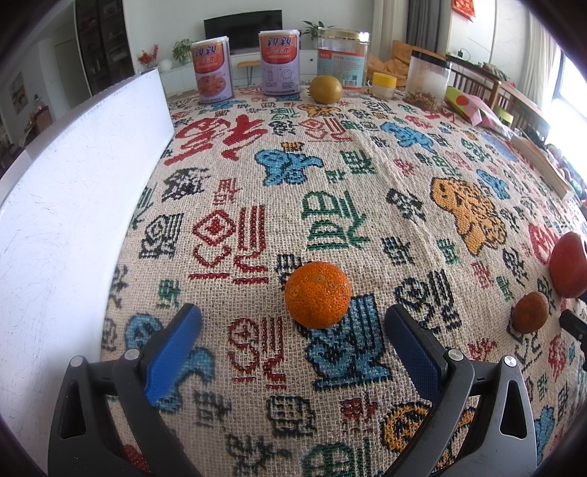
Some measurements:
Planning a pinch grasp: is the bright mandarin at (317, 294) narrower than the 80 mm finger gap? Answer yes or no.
yes

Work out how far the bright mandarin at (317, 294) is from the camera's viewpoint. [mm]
98 mm

